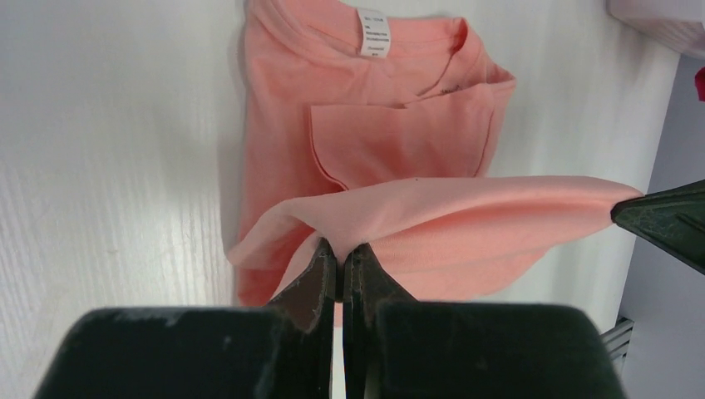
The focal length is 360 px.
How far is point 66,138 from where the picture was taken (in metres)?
0.20

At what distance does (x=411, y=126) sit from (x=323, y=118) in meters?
0.08

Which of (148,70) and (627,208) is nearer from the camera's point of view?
(148,70)

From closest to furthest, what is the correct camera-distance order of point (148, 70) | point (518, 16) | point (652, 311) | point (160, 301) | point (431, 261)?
1. point (431, 261)
2. point (148, 70)
3. point (160, 301)
4. point (518, 16)
5. point (652, 311)

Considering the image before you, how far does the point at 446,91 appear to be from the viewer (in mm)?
318

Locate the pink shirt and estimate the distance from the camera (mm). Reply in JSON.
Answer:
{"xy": [399, 141], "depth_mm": 294}

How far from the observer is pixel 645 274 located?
0.68 m

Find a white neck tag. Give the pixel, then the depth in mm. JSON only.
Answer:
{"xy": [374, 32], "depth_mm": 276}

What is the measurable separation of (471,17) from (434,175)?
5.92 inches

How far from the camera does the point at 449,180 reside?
185 mm

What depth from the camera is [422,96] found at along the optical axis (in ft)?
1.01

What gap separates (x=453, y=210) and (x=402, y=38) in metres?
0.18

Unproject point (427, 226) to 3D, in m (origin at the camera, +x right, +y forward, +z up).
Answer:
(0.035, 0.168, -0.012)

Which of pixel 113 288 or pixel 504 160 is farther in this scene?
pixel 504 160

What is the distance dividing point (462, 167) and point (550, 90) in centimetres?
18.1

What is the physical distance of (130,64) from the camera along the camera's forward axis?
203 millimetres

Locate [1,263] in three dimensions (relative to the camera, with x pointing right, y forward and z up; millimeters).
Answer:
(-191, 194, -35)

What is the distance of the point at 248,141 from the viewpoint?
0.24 meters

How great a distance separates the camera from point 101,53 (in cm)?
19.6
